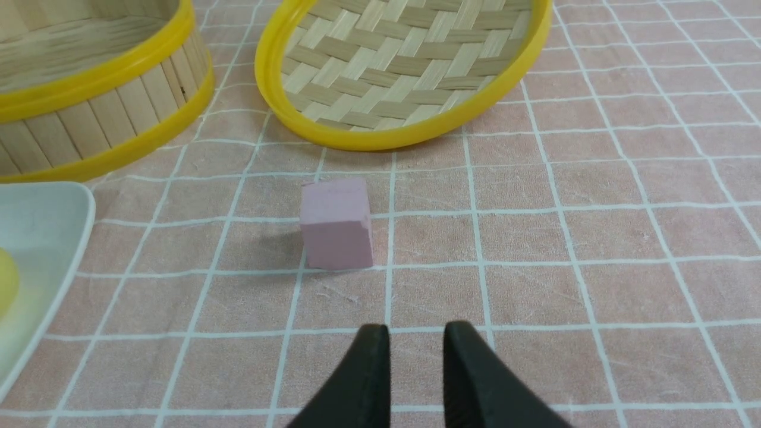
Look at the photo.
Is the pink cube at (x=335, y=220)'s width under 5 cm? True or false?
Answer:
true
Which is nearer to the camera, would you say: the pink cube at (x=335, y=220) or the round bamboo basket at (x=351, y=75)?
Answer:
pink cube
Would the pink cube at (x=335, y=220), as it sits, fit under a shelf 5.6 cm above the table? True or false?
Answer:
true
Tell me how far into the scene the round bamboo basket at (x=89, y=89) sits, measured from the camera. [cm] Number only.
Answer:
34.2
